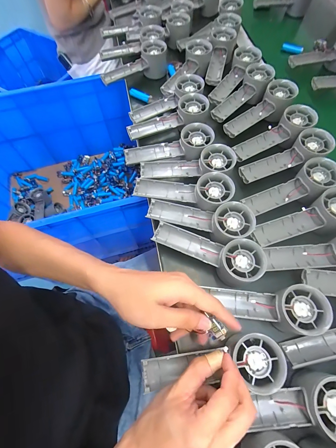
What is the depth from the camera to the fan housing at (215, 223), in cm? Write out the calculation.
Edges: (146, 215), (255, 218)
Real span across the view ~ 16.6 cm
Span in pixels = sqrt((255 - 146)**2 + (218 - 215)**2) = 109 px
Focal length ~ 220 px
Distance from the camera = focal length * real span / span in pixels = 220 * 16.6 / 109 = 33.5 cm
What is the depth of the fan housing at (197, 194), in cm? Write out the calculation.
Edges: (136, 181), (234, 195)
Real span across the view ~ 16.0 cm
Span in pixels = sqrt((234 - 136)**2 + (195 - 181)**2) = 99 px
Distance from the camera = focal length * real span / span in pixels = 220 * 16.0 / 99 = 35.6 cm
